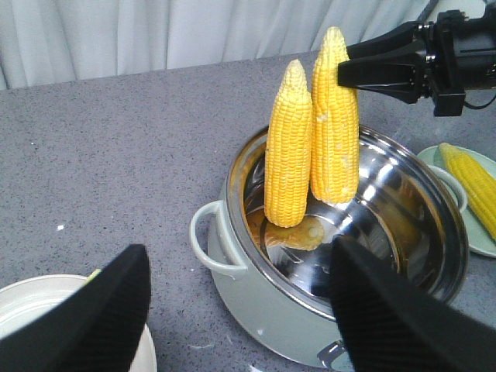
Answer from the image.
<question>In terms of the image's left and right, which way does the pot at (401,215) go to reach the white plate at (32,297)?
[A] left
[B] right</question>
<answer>A</answer>
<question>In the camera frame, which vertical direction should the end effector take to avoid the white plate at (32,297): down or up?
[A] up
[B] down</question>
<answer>A</answer>
